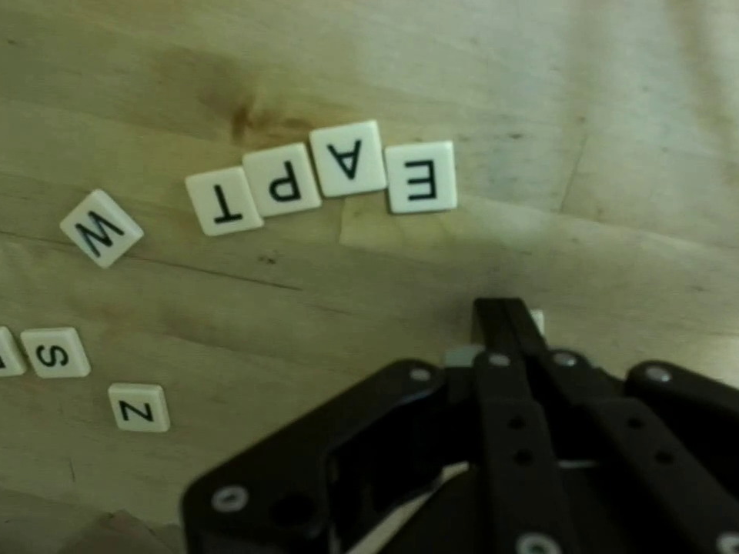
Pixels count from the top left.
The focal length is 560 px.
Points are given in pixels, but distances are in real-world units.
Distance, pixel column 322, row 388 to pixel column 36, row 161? About 0.113 m, straight-line.
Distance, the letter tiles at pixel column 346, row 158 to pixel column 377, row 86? About 0.021 m, straight-line.
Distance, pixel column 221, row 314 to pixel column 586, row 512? About 0.134 m, straight-line.
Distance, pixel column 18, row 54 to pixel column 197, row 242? About 0.069 m, straight-line.
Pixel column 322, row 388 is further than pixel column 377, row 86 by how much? I'd say 0.046 m.
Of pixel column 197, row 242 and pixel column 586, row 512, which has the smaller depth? Pretty sure it's pixel column 586, row 512.
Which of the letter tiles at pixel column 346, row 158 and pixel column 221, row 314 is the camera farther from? It would be pixel column 221, row 314.
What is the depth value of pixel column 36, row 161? Looks like 0.174 m.
